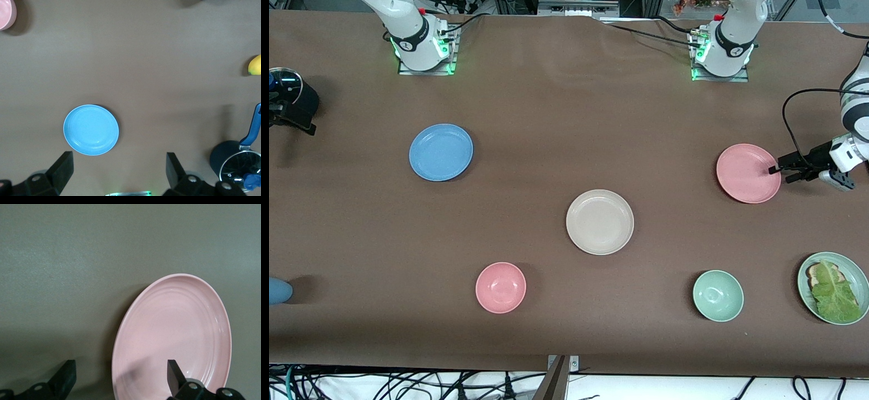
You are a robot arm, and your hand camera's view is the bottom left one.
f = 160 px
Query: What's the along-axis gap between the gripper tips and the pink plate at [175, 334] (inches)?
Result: 2.0 in
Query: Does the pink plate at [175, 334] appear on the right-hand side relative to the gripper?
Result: Yes
